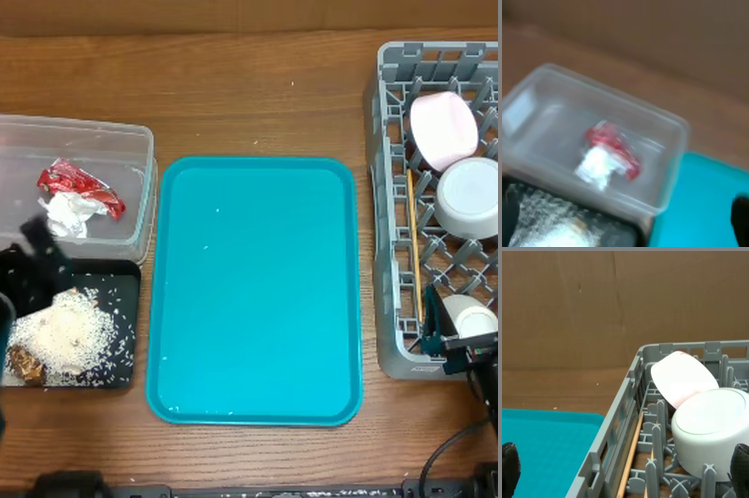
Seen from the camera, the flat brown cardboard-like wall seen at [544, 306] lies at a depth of 0.614m.
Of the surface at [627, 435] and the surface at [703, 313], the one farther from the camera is the surface at [703, 313].
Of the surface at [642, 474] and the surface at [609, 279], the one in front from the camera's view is the surface at [642, 474].
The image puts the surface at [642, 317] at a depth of 0.572m.
